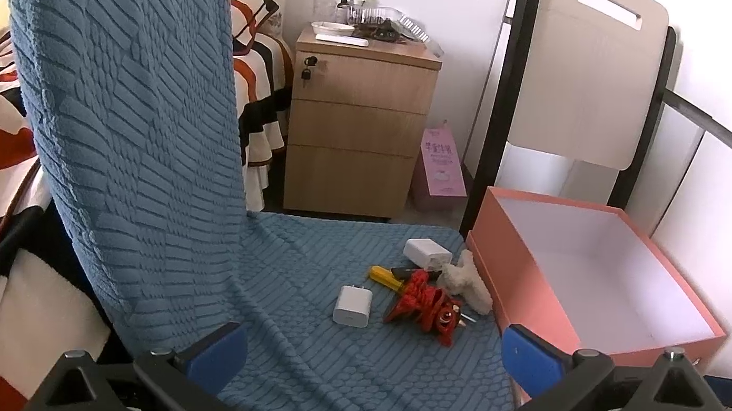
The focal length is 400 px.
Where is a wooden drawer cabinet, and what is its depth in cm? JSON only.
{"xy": [356, 138], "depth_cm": 115.6}
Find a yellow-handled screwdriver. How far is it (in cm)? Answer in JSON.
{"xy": [384, 273], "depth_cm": 54.9}
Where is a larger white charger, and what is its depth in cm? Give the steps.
Location: (427, 254)
Edge pixels: (406, 241), (443, 265)
Apparent size = √((443 - 406)² + (265 - 241)²) = 44 px
Real size ≈ 6.5 cm
Distance = focal length × real size / apparent size = 400 × 6.5 / 44 = 59.1 cm
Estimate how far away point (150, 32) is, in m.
0.268
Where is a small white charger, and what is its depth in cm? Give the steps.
Location: (351, 306)
Edge pixels: (348, 326), (356, 286)
Apparent size = √((356 - 348)² + (326 - 286)²) = 41 px
Real size ≈ 5.2 cm
Distance = focal length × real size / apparent size = 400 × 5.2 / 41 = 50.7 cm
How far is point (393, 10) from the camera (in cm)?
126.6
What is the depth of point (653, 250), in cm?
56.0
